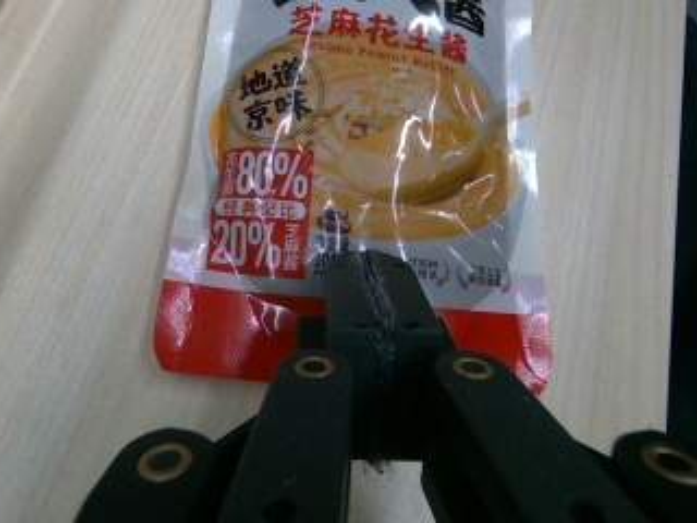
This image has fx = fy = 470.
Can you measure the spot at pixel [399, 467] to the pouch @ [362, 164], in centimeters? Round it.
7 centimeters.
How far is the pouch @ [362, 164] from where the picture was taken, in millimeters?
111 millimeters.
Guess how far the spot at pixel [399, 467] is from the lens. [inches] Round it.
4 inches.
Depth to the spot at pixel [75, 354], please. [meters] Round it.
0.10 meters.
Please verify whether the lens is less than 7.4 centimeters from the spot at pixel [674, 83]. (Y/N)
N.
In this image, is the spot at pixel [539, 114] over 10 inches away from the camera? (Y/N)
N.
